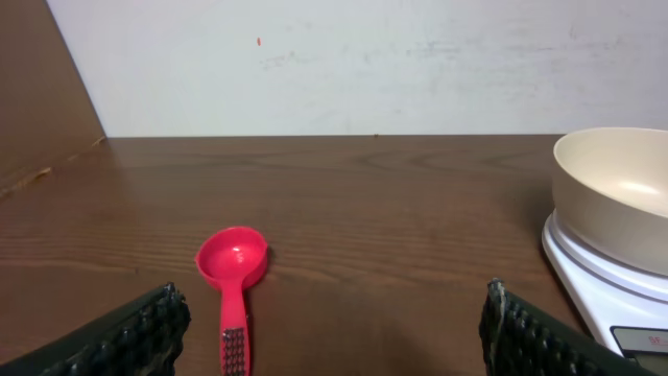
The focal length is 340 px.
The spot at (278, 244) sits 37.2 cm from the camera.
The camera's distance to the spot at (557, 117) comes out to 56.3 cm.
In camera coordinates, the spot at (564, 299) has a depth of 28.9 cm.
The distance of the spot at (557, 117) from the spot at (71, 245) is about 72.3 cm.
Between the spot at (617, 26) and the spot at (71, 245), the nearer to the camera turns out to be the spot at (71, 245).
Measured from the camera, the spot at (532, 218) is 38.4 cm away.
